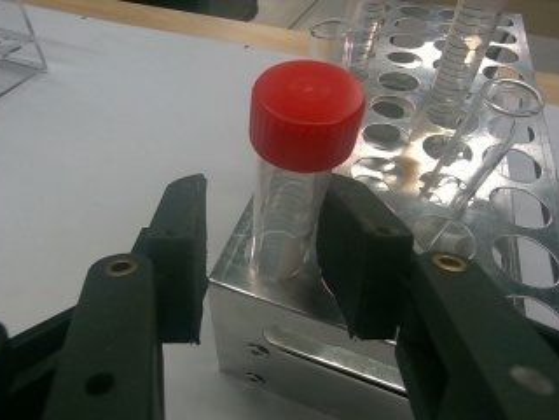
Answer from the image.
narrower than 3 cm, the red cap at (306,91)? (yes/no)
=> Yes
